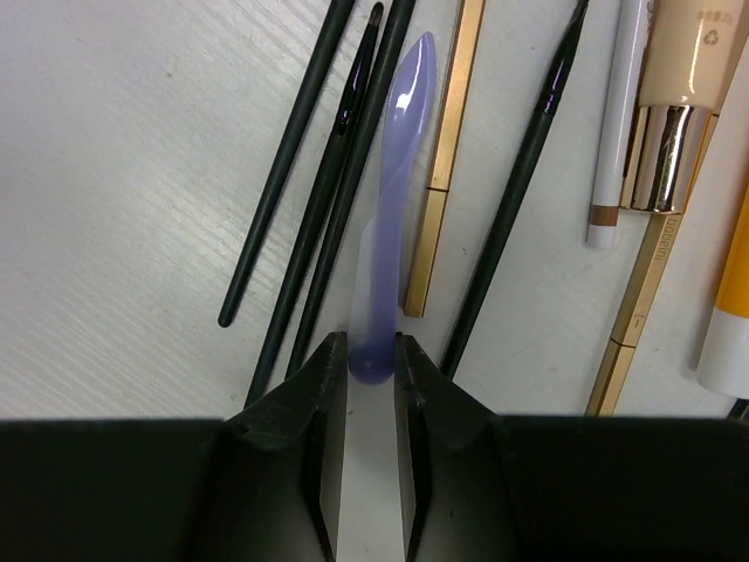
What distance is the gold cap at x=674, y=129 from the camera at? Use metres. 0.123 m
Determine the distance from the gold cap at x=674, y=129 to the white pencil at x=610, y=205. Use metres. 0.025 m
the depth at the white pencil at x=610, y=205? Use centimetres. 13.6 cm
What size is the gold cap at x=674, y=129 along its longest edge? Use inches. 1.1 in
